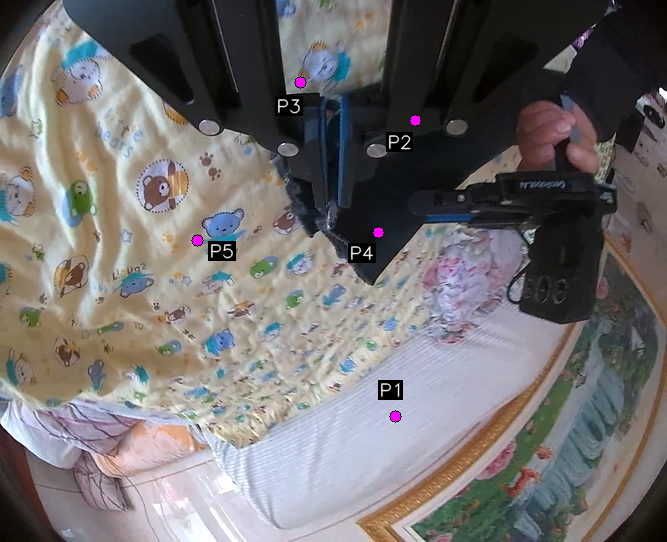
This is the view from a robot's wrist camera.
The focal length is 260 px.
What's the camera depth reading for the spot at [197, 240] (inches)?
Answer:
6.1 inches
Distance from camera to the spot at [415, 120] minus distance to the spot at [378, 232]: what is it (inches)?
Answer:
-4.7 inches
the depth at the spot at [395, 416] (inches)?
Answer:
21.4 inches
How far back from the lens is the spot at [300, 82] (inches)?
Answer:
4.7 inches
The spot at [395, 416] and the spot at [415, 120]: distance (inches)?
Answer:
25.4 inches
